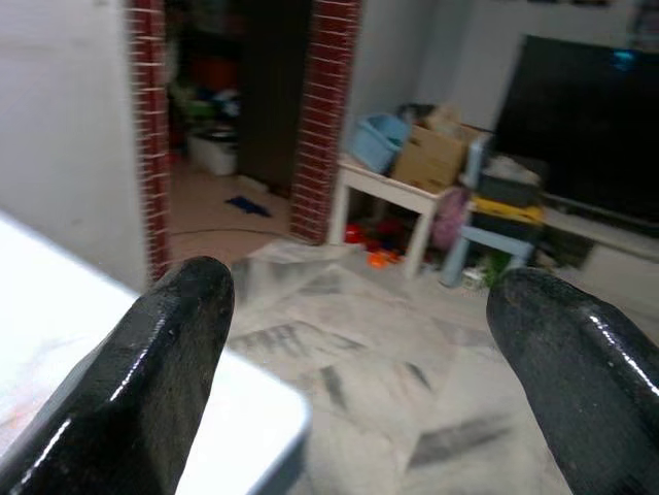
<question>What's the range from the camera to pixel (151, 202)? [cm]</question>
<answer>101.1 cm</answer>
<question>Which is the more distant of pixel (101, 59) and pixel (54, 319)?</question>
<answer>pixel (101, 59)</answer>
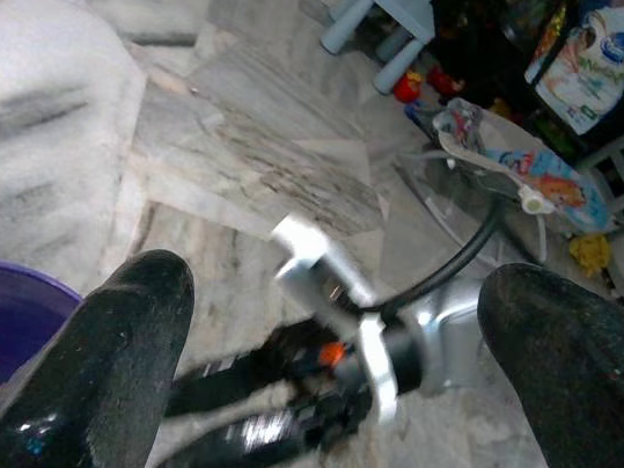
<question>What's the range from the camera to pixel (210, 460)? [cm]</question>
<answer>18.5 cm</answer>
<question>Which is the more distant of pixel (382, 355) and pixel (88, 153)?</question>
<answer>pixel (88, 153)</answer>
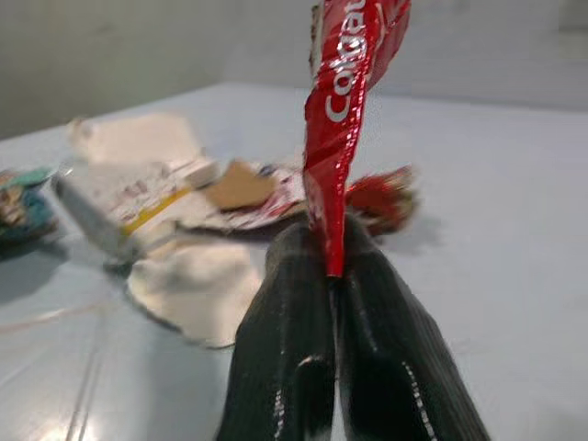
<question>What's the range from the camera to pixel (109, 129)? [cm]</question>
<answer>39.3 cm</answer>
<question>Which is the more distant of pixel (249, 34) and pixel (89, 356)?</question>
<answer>pixel (249, 34)</answer>
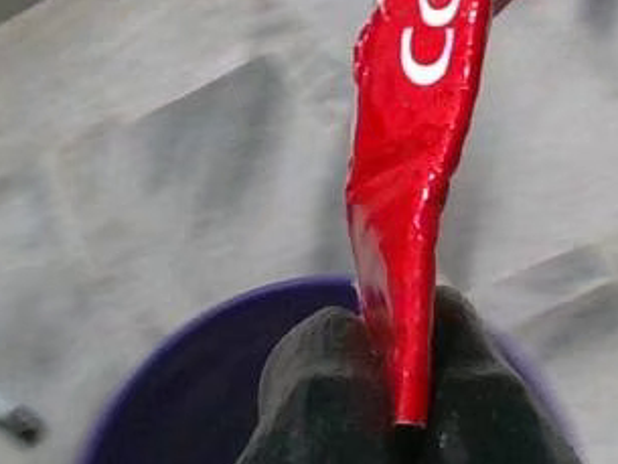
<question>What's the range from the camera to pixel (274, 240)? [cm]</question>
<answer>89.5 cm</answer>
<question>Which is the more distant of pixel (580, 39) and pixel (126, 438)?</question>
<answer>pixel (580, 39)</answer>
